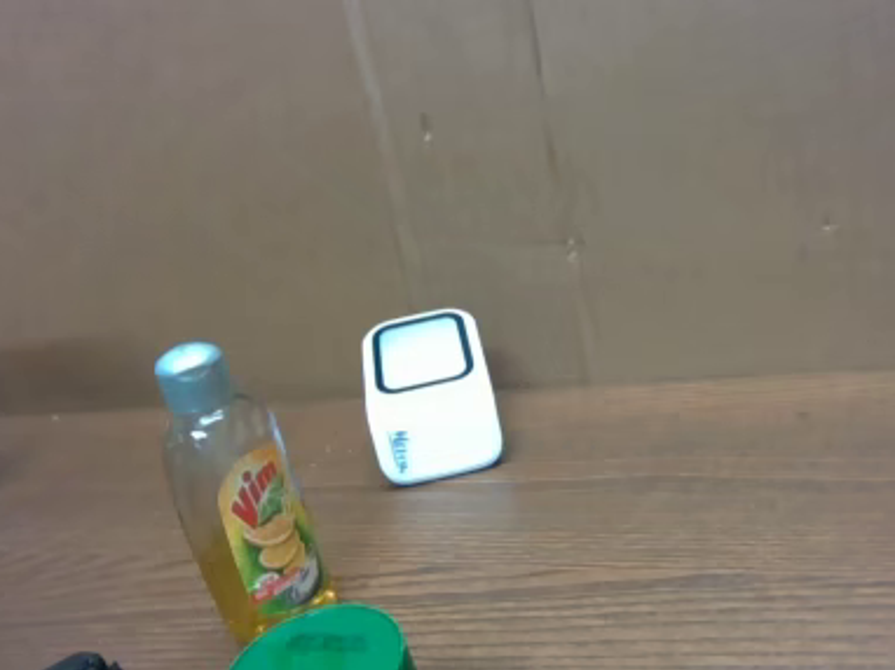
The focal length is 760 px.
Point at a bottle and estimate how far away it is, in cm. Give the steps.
Pixel: (240, 507)
Edge pixels: (177, 506), (290, 466)
Size in the image = sqrt((290 - 177)^2 + (506 - 466)^2) = 120 px
Physical size: about 5.7 cm
Depth = focal length * physical size / size in the image = 760 * 5.7 / 120 = 36.1 cm
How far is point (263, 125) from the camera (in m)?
0.637
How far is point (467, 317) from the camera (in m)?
0.589
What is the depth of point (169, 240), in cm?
72.1
